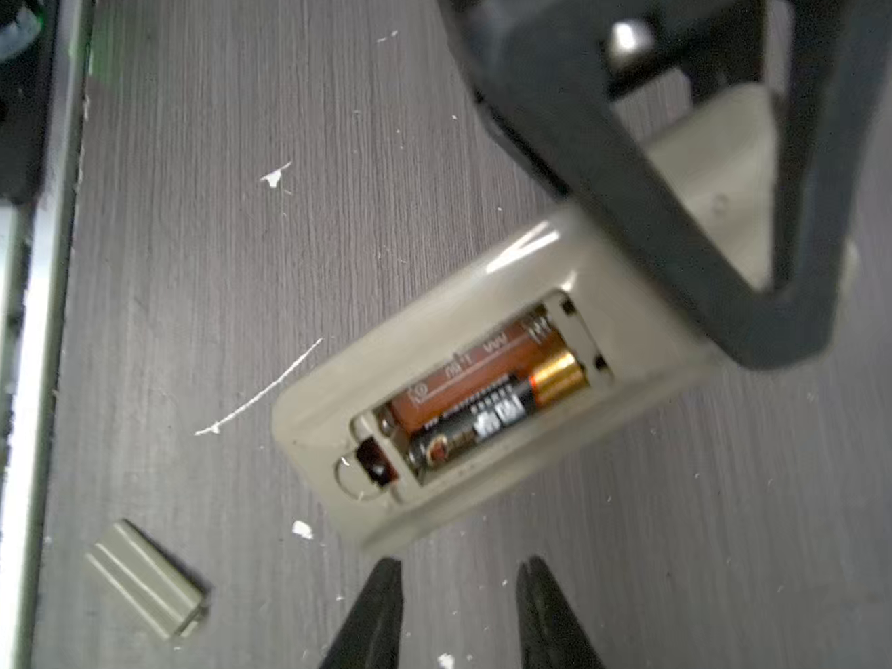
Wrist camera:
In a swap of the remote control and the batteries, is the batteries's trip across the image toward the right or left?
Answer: left
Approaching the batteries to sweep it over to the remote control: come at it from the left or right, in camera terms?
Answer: right
